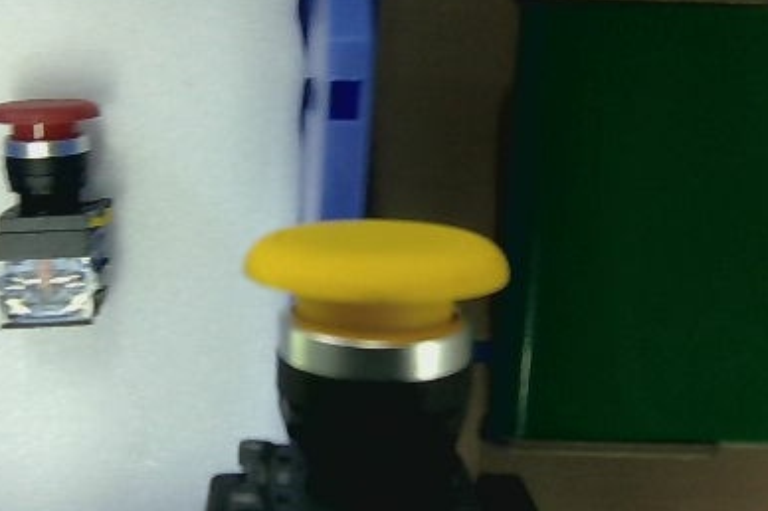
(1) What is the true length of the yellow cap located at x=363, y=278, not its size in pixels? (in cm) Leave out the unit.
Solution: 4.3
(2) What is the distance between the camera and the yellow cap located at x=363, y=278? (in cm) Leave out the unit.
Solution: 14.4
